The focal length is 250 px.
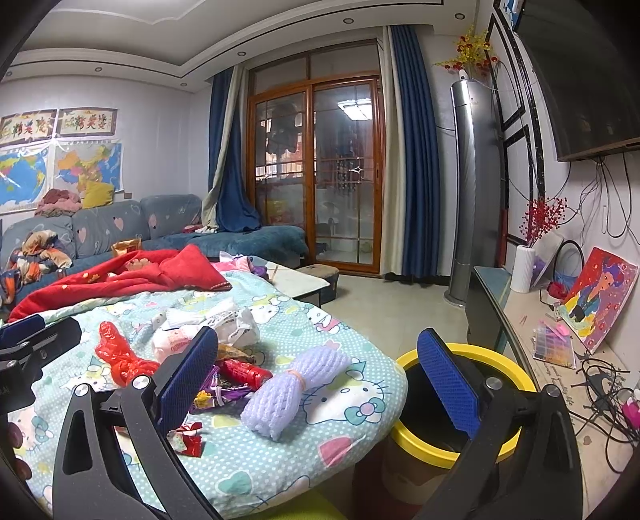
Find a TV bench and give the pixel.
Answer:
[537,309]

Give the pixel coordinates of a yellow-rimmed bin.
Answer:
(425, 417)

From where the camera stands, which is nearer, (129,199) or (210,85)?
(129,199)

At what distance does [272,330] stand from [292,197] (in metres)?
2.517

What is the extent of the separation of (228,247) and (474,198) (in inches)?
75.04

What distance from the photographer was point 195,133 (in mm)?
2917

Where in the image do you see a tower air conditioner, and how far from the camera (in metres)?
(468, 192), 1.499 metres

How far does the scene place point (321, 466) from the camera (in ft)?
0.540

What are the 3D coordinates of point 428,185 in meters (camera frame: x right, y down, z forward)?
(0.934, -0.654, 1.853)

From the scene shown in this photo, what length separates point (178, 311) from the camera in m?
0.387

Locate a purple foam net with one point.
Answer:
[292,384]

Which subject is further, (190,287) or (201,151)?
(201,151)

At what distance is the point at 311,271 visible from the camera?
1.821 metres

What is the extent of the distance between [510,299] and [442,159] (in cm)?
154.2

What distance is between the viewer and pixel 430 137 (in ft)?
5.681

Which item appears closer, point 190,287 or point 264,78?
point 190,287

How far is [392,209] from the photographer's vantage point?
6.658 ft

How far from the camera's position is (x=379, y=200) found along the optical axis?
2.320 metres

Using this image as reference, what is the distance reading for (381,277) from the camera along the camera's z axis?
92.33 inches

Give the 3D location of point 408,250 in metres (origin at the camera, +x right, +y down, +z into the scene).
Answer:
(0.778, -0.102, 2.019)

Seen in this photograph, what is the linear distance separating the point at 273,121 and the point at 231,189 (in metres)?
1.004
